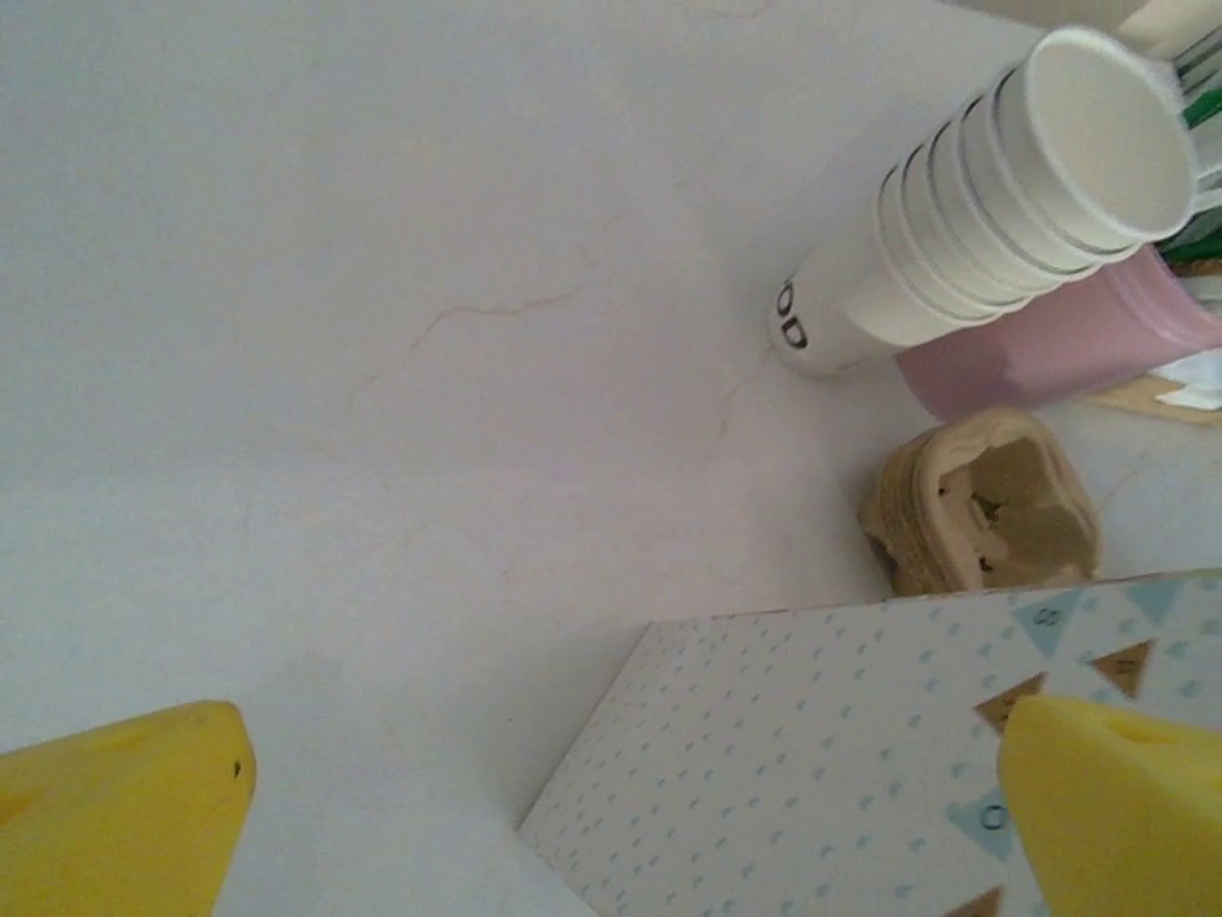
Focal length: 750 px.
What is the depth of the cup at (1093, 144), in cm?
27.7
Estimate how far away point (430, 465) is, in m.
0.343
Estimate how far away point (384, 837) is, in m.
0.297
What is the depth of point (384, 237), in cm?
36.3
